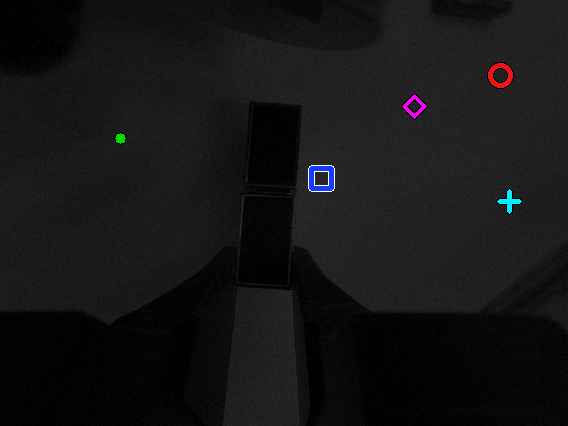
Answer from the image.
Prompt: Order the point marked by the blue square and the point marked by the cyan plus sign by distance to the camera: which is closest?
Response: point marked by the blue square

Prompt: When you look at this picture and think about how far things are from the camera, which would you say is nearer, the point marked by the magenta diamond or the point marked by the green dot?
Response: point marked by the green dot

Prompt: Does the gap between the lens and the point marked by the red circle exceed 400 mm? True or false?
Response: false

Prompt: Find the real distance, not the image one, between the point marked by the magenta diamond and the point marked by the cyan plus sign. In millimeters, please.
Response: 115

